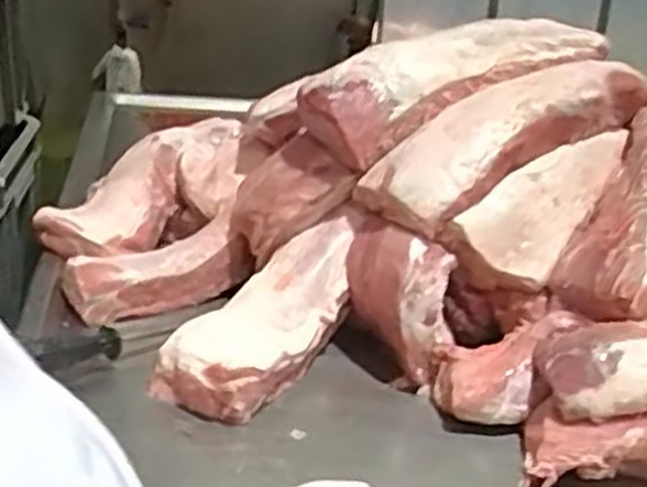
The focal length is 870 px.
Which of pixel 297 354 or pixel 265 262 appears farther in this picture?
pixel 265 262

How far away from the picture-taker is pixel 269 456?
34.02 inches

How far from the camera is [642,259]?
0.960 meters

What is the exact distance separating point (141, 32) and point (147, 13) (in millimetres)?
63

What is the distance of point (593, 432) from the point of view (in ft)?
2.789

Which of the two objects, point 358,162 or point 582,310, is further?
point 358,162

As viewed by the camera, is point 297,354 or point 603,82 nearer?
point 297,354

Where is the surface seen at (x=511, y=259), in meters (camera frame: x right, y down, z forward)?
(0.224, 0.019, 1.038)

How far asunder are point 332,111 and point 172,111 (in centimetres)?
103.0

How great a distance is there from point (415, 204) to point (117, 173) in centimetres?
52.7

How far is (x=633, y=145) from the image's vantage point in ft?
3.681

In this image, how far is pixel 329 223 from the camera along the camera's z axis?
1.112 m

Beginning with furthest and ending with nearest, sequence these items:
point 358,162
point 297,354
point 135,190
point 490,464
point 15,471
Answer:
point 135,190
point 358,162
point 297,354
point 490,464
point 15,471

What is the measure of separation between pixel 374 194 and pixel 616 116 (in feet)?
1.239

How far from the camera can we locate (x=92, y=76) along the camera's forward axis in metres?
2.624

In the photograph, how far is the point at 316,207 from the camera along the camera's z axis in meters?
1.094

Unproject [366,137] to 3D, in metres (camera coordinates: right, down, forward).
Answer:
(0.055, -0.133, 1.104)

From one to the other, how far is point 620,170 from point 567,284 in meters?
0.206

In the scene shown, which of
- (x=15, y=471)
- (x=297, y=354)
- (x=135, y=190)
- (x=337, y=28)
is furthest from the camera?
(x=337, y=28)

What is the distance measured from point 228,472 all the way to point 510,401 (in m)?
0.315

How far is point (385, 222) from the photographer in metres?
1.074

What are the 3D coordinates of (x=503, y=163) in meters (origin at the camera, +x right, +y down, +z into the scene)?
(0.215, -0.095, 1.043)

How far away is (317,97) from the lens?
3.612 feet
